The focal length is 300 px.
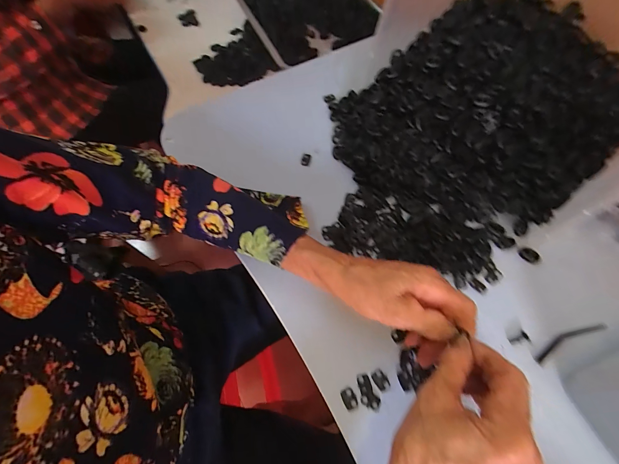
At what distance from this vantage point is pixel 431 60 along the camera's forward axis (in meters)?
0.37

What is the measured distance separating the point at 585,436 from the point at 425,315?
0.18 meters

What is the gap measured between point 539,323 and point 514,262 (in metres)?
0.07

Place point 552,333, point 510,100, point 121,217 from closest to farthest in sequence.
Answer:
point 121,217
point 552,333
point 510,100

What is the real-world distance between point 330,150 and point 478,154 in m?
0.18

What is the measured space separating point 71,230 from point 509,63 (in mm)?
471

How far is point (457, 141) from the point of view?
363mm

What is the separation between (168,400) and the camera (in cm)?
32.9

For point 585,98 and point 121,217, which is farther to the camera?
point 585,98

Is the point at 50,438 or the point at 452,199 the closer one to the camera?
the point at 50,438

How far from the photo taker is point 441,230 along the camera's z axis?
13.48 inches

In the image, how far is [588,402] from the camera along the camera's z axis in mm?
268

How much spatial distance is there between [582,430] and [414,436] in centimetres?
18.3

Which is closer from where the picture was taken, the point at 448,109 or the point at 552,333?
the point at 552,333

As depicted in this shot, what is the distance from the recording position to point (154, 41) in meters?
0.66

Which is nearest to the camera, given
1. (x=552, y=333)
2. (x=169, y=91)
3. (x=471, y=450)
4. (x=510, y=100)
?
(x=471, y=450)

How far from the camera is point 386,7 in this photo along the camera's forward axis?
34.1 cm

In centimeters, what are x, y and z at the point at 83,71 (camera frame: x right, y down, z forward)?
(-56.8, -40.6, 75.9)

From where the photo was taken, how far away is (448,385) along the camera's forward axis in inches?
8.46

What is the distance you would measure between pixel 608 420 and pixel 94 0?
3.588 ft

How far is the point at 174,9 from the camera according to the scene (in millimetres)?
688

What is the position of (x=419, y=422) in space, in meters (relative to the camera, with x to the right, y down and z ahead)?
(0.075, 0.130, 0.205)

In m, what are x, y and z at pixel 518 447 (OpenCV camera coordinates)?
(0.122, 0.126, 0.176)
